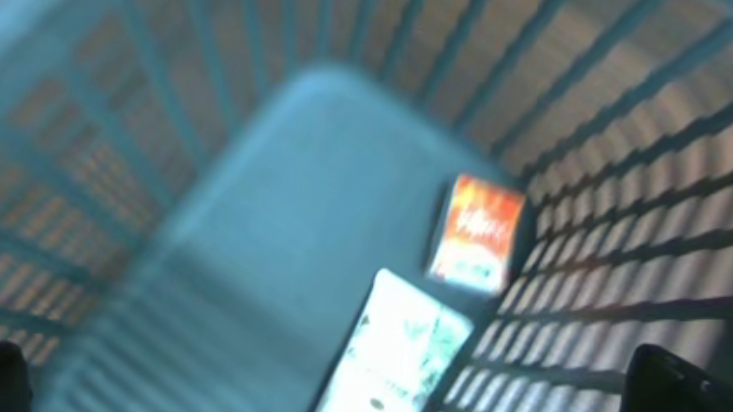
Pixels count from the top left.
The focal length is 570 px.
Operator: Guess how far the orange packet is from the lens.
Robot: Approximately 400 millimeters
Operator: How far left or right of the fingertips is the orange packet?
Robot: Right: 110 millimeters
